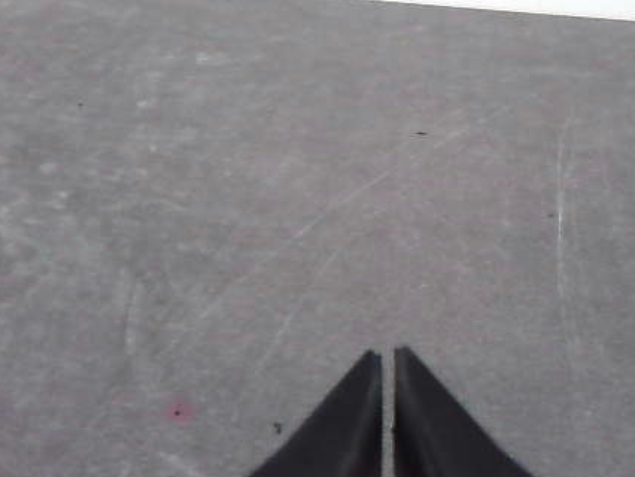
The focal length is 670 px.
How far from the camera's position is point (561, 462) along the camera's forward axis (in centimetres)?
24.2

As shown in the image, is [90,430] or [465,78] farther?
[465,78]

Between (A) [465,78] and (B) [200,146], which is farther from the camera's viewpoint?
(A) [465,78]

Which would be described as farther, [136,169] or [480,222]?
[136,169]

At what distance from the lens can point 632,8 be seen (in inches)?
25.82

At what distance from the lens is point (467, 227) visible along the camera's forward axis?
360 millimetres

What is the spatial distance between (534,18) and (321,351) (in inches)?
20.34

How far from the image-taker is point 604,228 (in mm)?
361

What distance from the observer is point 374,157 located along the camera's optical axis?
1.380 feet

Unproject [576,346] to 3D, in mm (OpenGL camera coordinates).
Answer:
(113, -48, -289)

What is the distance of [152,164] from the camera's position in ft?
1.324

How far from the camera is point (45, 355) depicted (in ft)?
0.925

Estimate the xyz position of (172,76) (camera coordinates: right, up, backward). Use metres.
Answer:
(-0.107, 0.120, -0.509)

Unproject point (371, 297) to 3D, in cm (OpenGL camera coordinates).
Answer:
(2.5, -2.7, -31.3)

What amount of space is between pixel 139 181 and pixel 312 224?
0.104m

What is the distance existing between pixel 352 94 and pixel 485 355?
0.268m

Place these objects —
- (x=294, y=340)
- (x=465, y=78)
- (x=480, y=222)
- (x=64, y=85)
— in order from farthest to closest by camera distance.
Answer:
1. (x=465, y=78)
2. (x=64, y=85)
3. (x=480, y=222)
4. (x=294, y=340)

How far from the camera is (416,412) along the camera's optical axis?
0.098m

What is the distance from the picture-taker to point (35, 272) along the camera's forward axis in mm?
323

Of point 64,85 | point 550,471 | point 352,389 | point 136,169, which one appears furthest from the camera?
point 64,85

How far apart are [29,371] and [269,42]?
0.376 metres

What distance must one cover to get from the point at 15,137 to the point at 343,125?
200mm

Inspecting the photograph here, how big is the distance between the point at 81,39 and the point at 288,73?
0.571ft
